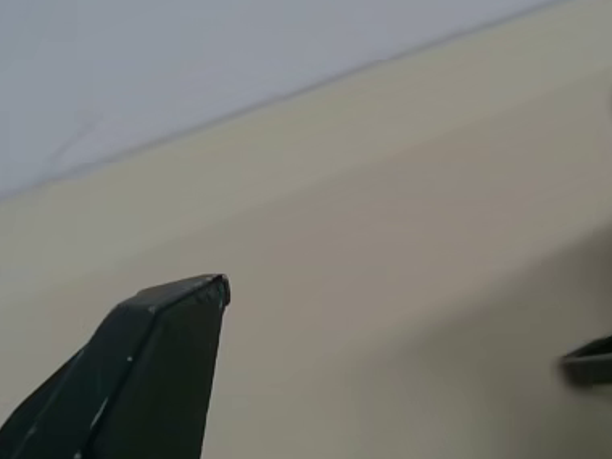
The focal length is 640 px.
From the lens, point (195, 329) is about 0.088 metres away.
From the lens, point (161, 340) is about 0.076 metres away.
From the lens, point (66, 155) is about 0.559 metres away.
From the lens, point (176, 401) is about 0.078 metres away.
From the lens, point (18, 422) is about 0.066 metres away.
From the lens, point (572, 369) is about 0.234 metres away.
